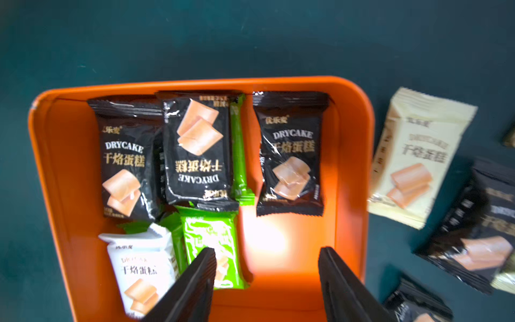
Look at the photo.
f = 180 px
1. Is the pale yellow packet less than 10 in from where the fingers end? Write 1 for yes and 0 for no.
1
